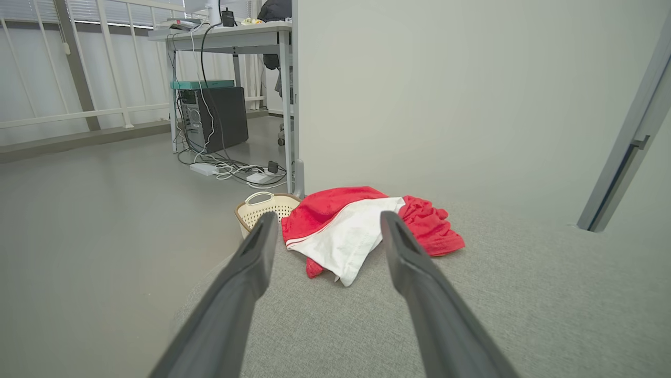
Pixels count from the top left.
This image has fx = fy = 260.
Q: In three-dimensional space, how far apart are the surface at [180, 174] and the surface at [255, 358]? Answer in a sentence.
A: In the real scene, the surface at [180, 174] and the surface at [255, 358] are separated by 1.72 m, point to point.
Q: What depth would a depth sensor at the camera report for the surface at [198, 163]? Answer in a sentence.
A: Looking through the camera, the surface at [198, 163] is about 1.77 m away.
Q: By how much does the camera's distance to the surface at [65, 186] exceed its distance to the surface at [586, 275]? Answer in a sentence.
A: The extra depth of the surface at [65, 186] over the surface at [586, 275] is 1.15 m.
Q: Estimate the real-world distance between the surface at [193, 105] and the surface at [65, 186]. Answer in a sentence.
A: From the surface at [193, 105] to the surface at [65, 186] it is 0.90 m.
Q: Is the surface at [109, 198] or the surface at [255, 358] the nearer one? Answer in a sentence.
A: Looking at the surface at [109, 198] and the surface at [255, 358], what sits nearer the lens is the surface at [255, 358].
